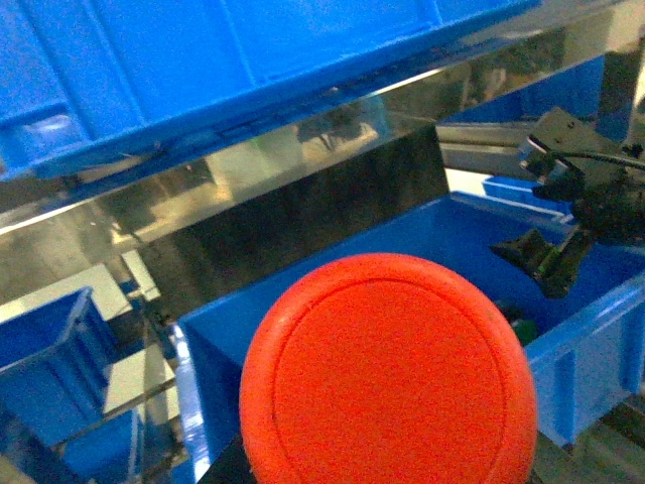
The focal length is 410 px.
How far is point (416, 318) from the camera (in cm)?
6.6
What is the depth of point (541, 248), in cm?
33.6
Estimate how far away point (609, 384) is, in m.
0.417
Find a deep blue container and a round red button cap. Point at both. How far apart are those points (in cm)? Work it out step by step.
Deep blue container: pixel (586, 358), depth ~ 37.6 cm
Round red button cap: pixel (386, 373), depth ~ 6.7 cm
Difference in the image plane ~ 23.9 cm
Depth difference = 37.6 - 6.7 = 30.9 cm
Total distance = sqrt(difference in the image plane**2 + depth difference**2) = sqrt(23.9**2 + 30.9**2) = 39.1 cm
